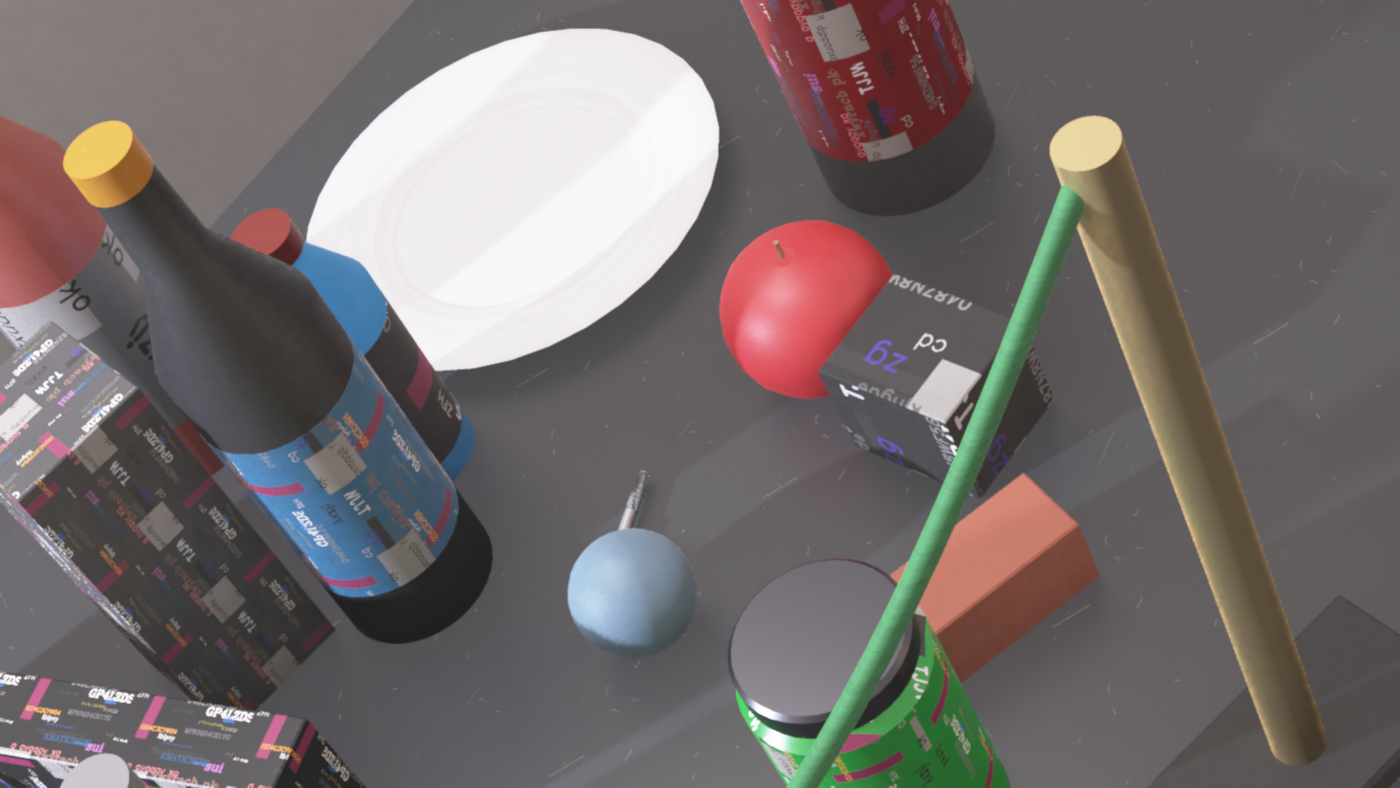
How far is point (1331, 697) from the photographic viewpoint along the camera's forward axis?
3.455ft

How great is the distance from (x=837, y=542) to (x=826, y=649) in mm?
208

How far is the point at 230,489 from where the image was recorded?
4.449 ft

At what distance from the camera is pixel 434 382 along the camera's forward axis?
1.28 metres

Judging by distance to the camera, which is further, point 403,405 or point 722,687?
point 403,405

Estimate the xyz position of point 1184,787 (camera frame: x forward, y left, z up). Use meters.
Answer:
(1.051, -0.187, -0.152)

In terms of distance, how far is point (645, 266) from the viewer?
4.365 ft

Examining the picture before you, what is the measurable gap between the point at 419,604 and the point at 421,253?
24.2 cm

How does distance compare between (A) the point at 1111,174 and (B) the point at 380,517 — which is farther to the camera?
(B) the point at 380,517

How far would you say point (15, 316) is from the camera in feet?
4.16

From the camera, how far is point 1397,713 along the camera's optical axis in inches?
40.91

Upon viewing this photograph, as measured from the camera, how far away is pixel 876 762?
999mm

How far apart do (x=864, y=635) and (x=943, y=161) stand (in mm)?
361

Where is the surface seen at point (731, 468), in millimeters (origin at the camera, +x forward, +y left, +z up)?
(1251, -14, -34)

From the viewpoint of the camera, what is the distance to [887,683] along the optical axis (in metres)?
0.98

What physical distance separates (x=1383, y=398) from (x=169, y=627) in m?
0.54

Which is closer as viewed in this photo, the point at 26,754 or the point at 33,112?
the point at 26,754
